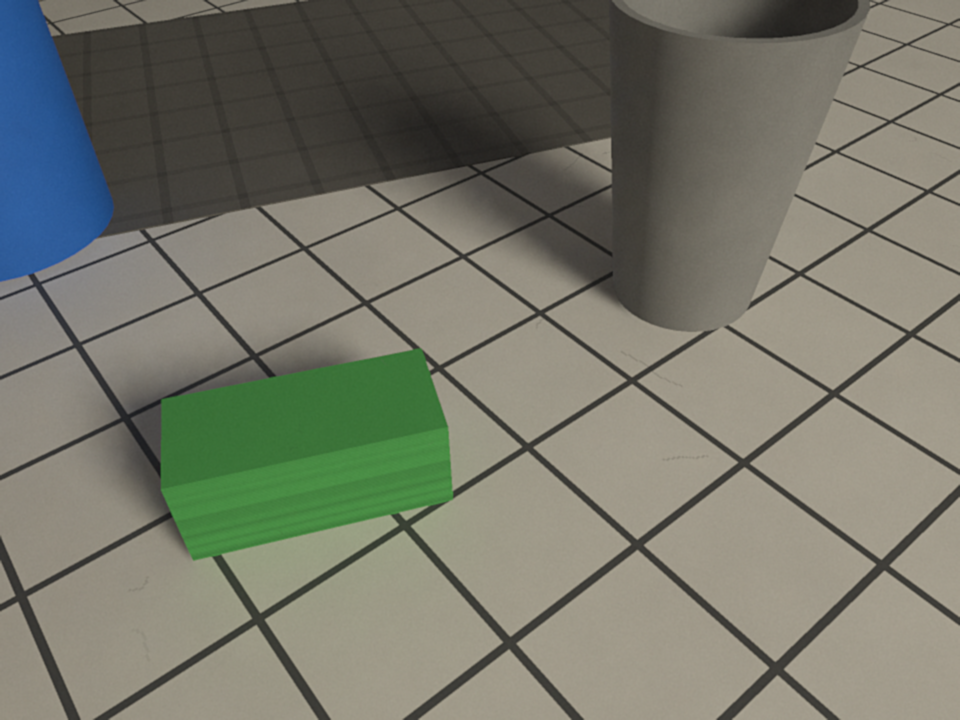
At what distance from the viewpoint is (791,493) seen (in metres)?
0.234

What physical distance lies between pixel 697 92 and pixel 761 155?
28 millimetres

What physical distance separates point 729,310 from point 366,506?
0.142m

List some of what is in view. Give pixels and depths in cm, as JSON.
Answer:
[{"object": "block", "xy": [304, 452], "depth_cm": 20.8}]

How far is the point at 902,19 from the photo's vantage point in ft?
1.611

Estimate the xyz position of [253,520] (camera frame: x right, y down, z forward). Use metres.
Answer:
(-0.060, 0.043, 0.217)

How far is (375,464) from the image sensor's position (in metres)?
0.216

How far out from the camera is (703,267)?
0.866 feet

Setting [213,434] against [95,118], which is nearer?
[213,434]

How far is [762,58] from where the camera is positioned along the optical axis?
0.210 metres

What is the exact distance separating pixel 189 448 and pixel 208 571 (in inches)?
1.38

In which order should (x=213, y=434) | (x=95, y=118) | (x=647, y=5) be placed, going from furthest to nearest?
(x=95, y=118) → (x=647, y=5) → (x=213, y=434)

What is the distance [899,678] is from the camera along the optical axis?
7.64 inches

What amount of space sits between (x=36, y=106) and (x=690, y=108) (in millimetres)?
228

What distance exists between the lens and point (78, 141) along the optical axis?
0.319m

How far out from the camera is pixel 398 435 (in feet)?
0.696

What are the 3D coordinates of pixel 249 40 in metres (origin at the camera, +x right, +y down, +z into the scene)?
(-0.136, -0.189, 0.484)

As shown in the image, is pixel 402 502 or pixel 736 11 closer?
pixel 402 502
